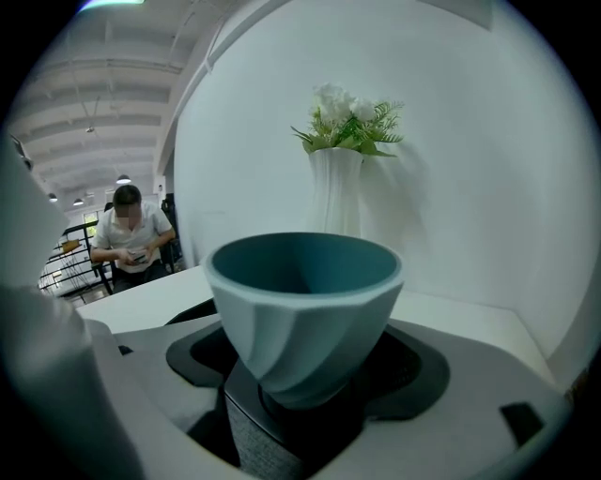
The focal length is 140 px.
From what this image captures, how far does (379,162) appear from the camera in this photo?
23.6 centimetres

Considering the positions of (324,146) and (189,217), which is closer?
(324,146)

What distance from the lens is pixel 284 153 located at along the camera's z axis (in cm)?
35.8

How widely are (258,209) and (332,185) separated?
35.2 cm

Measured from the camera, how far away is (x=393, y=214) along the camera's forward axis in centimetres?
24.4

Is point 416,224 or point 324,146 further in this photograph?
point 416,224

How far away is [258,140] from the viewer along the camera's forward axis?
0.401 metres

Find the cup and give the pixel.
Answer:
[303, 301]

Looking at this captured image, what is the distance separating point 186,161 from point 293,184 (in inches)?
46.69

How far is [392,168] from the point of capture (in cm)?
22.4

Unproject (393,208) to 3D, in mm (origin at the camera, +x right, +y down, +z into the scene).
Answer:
(179, -65, 241)

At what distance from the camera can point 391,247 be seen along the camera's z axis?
0.260m

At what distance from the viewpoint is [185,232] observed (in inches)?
45.21

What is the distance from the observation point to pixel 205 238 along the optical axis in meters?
0.830

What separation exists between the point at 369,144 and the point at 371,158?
10.8 cm

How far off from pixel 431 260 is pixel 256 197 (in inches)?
19.76

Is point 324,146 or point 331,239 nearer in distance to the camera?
point 331,239

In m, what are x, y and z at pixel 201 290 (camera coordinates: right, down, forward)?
(-0.258, 0.125, 0.314)
